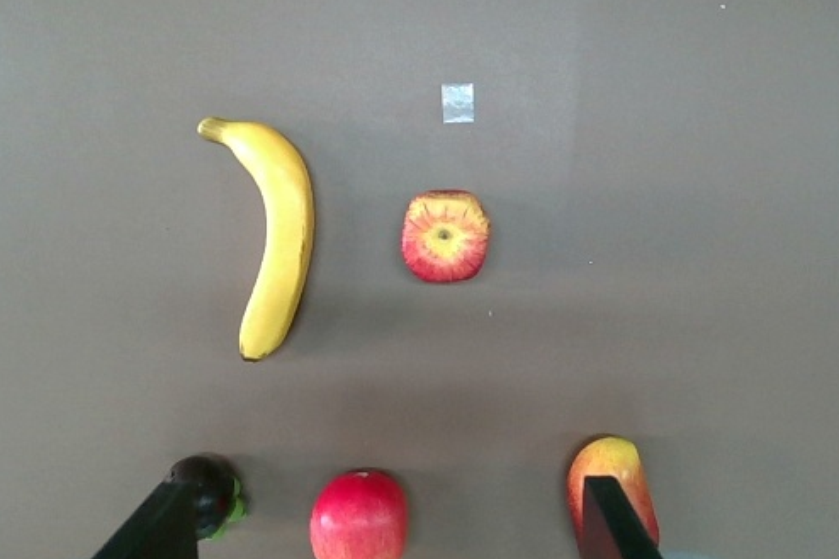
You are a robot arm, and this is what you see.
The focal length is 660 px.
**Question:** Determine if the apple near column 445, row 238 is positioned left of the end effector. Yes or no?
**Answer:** no

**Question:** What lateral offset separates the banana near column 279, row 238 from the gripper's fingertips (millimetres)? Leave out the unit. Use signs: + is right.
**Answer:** -106

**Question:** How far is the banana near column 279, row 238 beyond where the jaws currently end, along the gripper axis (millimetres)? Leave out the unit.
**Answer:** 329

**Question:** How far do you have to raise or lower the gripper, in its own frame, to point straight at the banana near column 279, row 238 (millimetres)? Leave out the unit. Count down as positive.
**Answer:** -38

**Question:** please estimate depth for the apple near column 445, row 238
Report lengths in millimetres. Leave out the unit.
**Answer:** 461

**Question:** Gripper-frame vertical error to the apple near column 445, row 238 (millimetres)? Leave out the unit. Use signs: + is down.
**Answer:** -41

